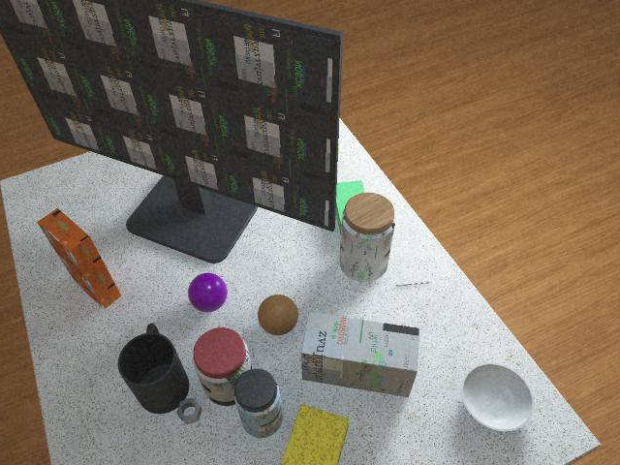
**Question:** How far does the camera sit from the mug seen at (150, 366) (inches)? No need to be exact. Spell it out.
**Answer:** thirty-four inches

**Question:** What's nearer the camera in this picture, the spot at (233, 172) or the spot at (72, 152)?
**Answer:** the spot at (233, 172)

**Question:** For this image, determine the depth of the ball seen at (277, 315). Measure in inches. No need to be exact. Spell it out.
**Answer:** thirty-four inches

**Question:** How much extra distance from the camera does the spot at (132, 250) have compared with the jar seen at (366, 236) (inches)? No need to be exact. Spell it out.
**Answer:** six inches

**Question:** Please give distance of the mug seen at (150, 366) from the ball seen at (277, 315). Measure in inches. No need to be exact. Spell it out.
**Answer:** nine inches

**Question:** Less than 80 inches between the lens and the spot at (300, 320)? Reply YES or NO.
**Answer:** YES

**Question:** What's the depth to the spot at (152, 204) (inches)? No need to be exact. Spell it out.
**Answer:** forty-three inches

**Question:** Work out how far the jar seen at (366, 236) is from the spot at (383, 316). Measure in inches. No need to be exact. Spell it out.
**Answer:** six inches

